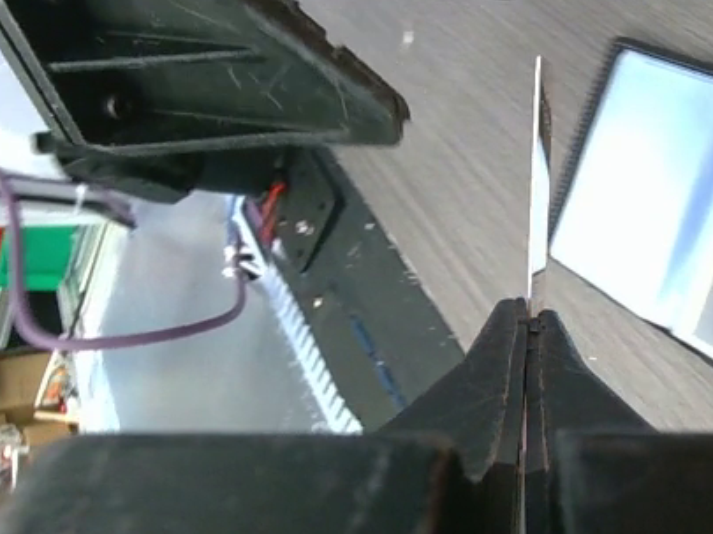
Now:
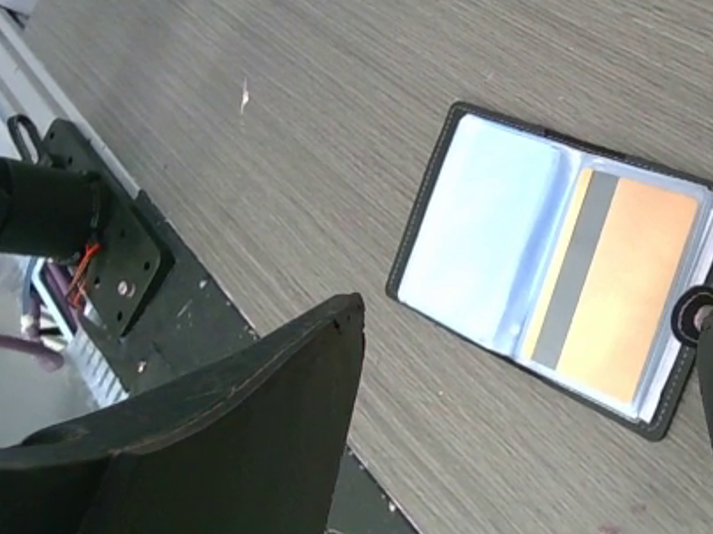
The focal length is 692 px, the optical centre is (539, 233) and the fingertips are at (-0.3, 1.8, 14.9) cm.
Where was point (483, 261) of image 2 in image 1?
[641, 219]
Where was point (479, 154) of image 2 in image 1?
[641, 96]
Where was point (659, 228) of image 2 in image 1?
out of view
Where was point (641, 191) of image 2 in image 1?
out of view
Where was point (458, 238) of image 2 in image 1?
[615, 192]
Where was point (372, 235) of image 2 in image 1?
[525, 183]
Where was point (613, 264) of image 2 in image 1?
out of view
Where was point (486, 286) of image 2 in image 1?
[645, 247]
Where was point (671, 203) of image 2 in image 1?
out of view
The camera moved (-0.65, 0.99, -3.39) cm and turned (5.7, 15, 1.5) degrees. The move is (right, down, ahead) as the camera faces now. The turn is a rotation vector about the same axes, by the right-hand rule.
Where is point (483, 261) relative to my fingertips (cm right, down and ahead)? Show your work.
Match in image 1: (641, 219)
Lens distortion: small
Without the rotation = (641, 219) rotated by (-5.7, -15, -1.5) degrees = (459, 288)
Shift in y = 288 - 261 = 27 px
Pixels from centre = 288 - 233 = 55 px
Depth = (focal length * move down - pixels from centre * move ahead) / shift = (692 * 0.99 - 55 * (-3.39)) / 27 = (685.08 - (-186.45)) / 27 = 871.53 / 27 = 32.3 cm
Right of the camera = (x - centre x) * depth / focal length = (483 - 539) * 32.3 / 692 = -2.6 cm
Down from the camera = (y - centre y) * depth / focal length = (261 - 233) * 32.3 / 692 = 1.3 cm
From the fingertips = (right, down, depth) - fingertips = (-2.6, 1.3, 32.3) - (-0.3, 1.8, 14.9) = (-2.3, -0.5, 17.4) cm
Would closing now pinch that exact spot? no
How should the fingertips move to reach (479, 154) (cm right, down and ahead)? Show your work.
Match in image 1: (641, 96)
Lens distortion: small
Without the rotation = (641, 96) rotated by (-5.7, -15, -1.5) degrees = (456, 167)
Shift in x = 456 - 479 = -23 px
Pixels from centre = 456 - 539 = -83 px
Depth = (focal length * move right - pixels from centre * move ahead) / shift = (692 * (-0.65) - (-83) * (-3.39)) / (-23) = (-449.8 - 281.37) / (-23) = -731.17 / (-23) = 31.8 cm
Right of the camera = (x - centre x) * depth / focal length = (479 - 539) * 31.8 / 692 = -2.8 cm
Down from the camera = (y - centre y) * depth / focal length = (154 - 233) * 31.8 / 692 = -3.6 cm
From the fingertips = (right, down, depth) - fingertips = (-2.8, -3.6, 31.8) - (-0.3, 1.8, 14.9) = (-2.5, -5.4, 16.9) cm
Would closing now pinch that exact spot? no
